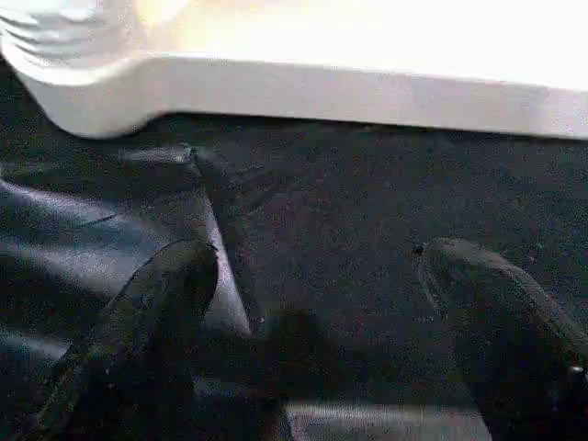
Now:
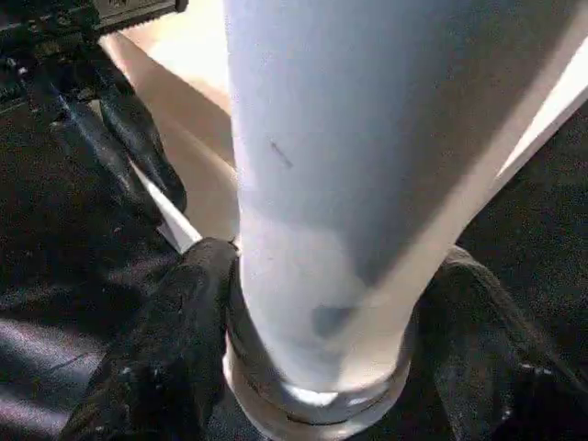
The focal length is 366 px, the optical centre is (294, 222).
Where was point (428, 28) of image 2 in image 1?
out of view
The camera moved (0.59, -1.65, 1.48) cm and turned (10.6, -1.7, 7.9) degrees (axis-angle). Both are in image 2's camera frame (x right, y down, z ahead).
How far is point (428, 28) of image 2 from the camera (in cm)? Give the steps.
In image 1: out of view, so can't triangulate
Depth by eye ~ 3.8 cm
